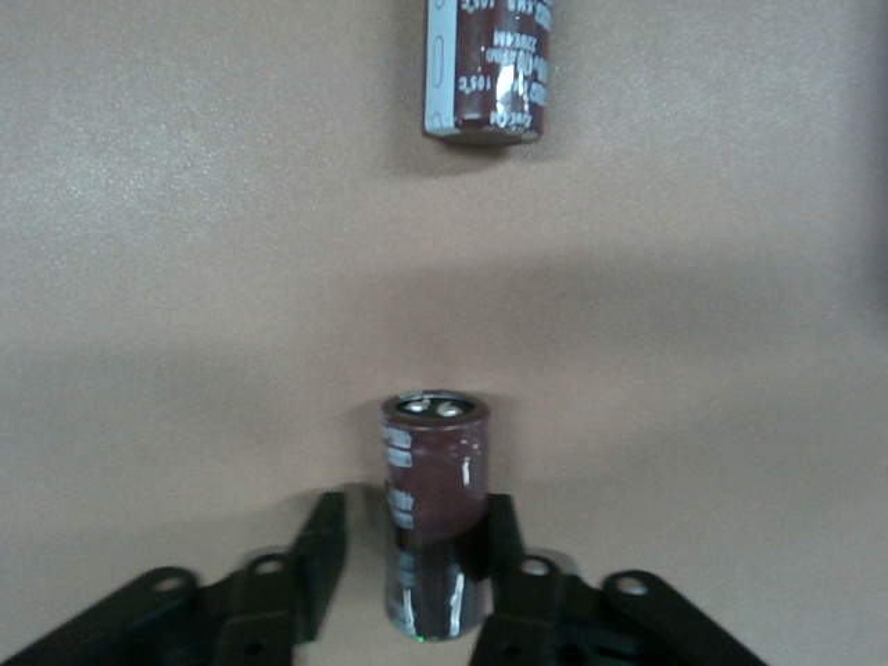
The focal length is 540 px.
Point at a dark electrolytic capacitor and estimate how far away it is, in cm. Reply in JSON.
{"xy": [433, 429], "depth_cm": 13.1}
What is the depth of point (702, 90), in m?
0.146
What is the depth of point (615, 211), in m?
0.151
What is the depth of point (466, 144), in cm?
14.2
